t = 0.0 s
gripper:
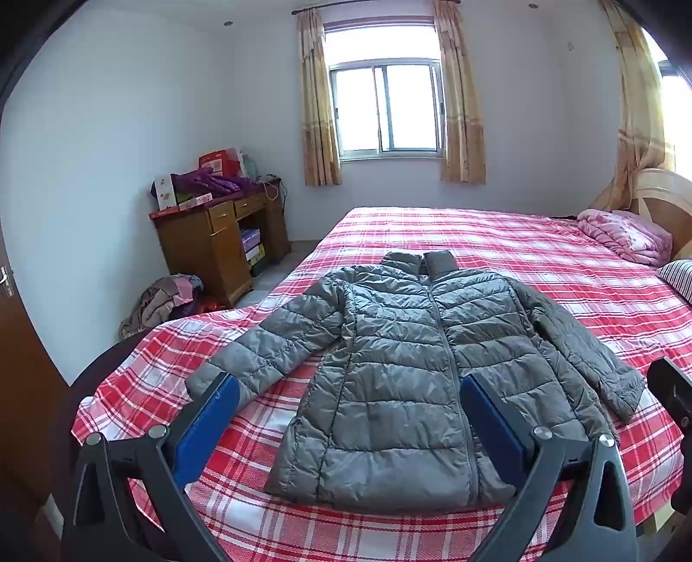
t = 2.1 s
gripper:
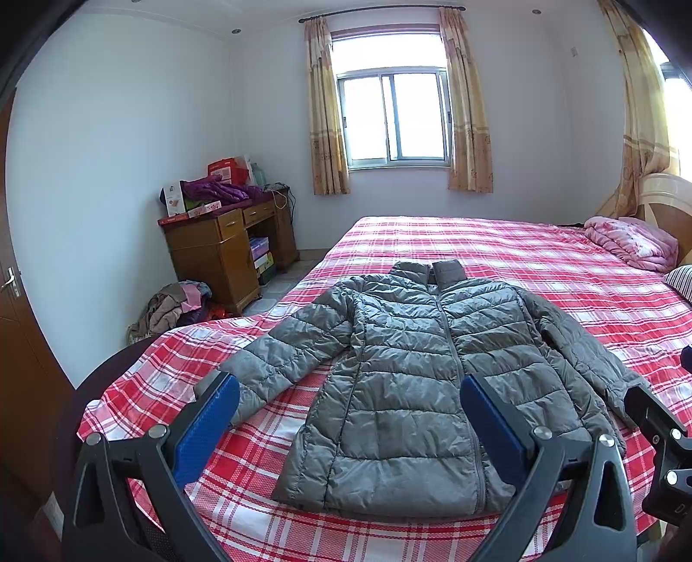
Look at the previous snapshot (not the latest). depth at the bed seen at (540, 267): 0.7m
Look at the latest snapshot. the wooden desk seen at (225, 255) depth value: 1.6m
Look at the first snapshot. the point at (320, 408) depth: 0.3m
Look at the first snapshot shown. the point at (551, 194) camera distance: 1.8m
